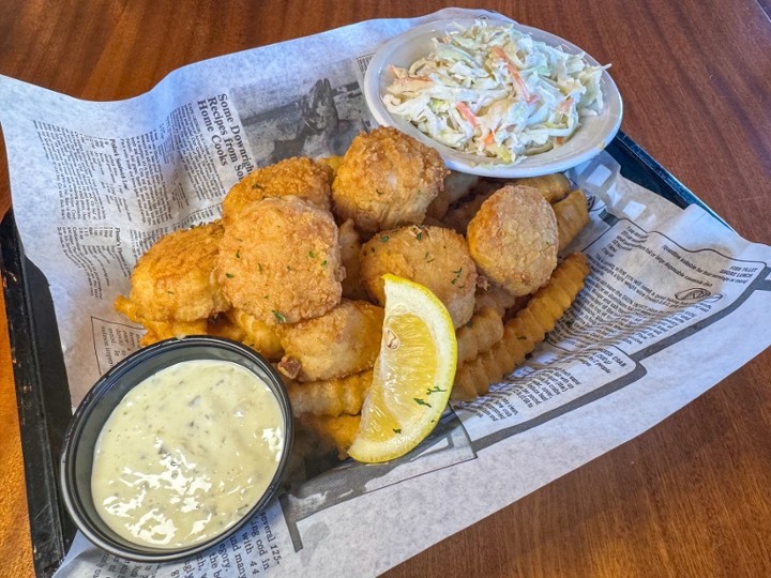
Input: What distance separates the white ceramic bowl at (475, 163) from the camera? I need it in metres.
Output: 0.394
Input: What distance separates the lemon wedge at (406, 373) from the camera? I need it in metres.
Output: 0.308
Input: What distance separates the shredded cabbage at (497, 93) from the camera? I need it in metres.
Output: 0.417
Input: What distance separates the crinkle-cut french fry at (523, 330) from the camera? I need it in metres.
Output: 0.358
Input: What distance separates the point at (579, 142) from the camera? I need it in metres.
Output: 0.405
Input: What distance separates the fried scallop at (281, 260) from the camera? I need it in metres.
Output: 0.318
